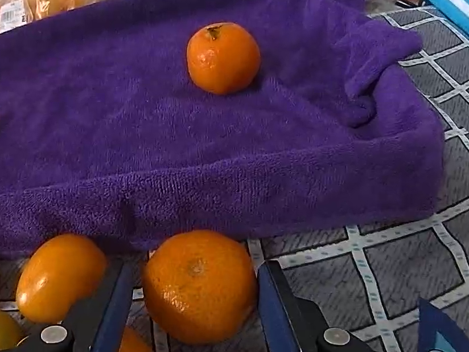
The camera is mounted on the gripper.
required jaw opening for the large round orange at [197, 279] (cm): 4
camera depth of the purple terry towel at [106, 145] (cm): 19
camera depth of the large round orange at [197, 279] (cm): 10
